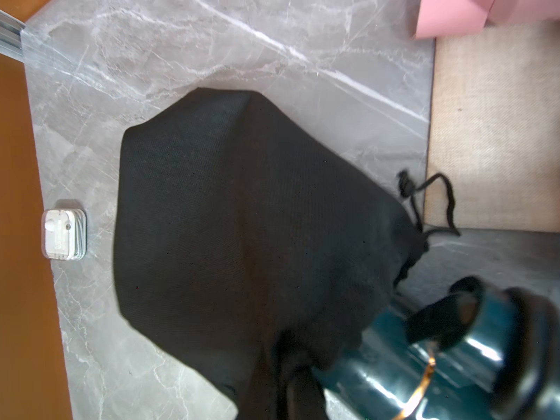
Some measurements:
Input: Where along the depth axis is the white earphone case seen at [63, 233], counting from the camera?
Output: I'd estimate 0.294 m.
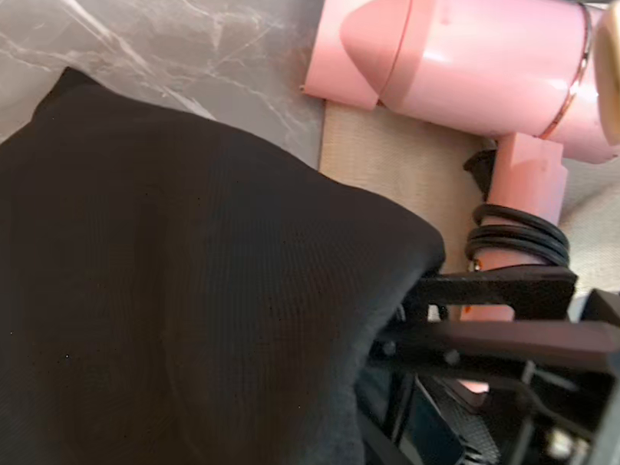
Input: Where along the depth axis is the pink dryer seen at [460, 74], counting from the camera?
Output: I'd estimate 0.243 m.
